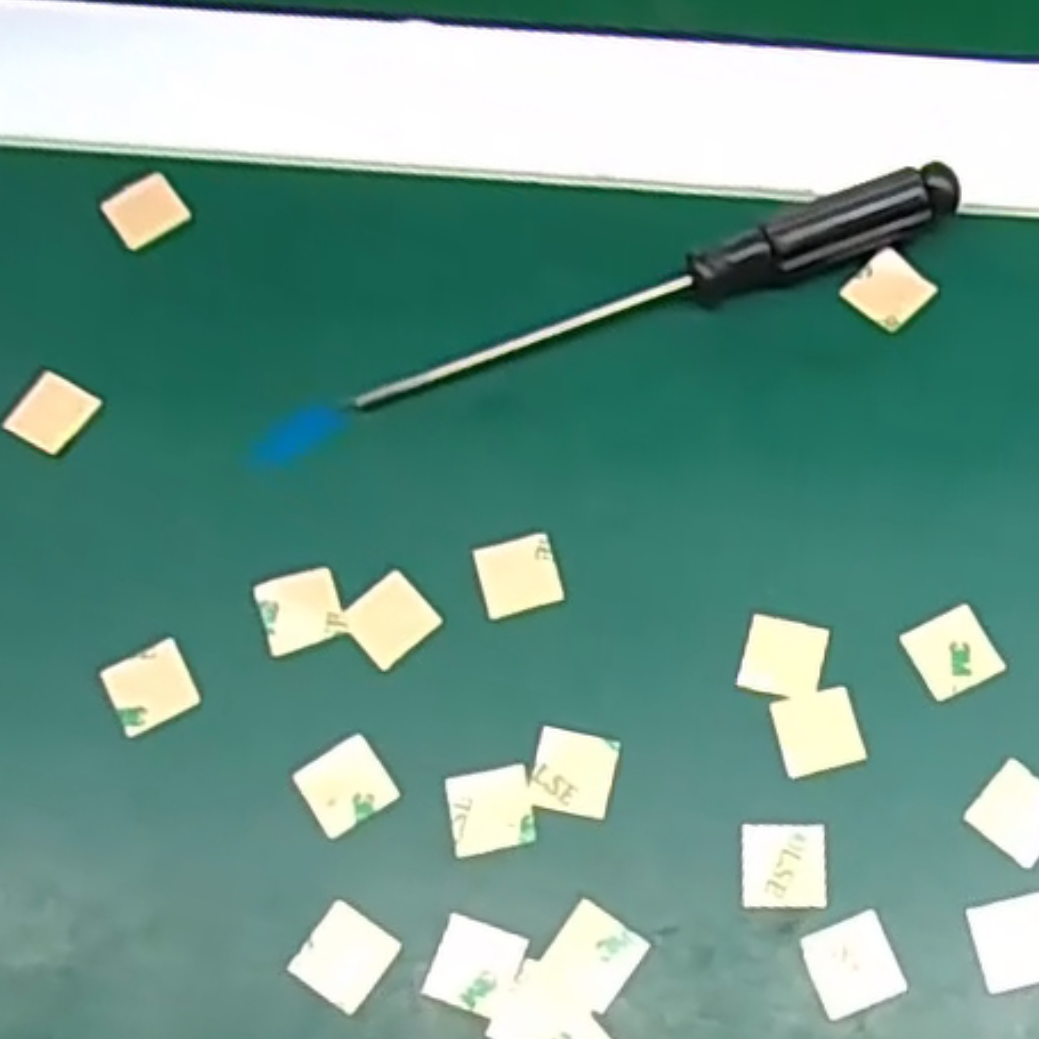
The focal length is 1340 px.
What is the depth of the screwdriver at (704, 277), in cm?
28.5
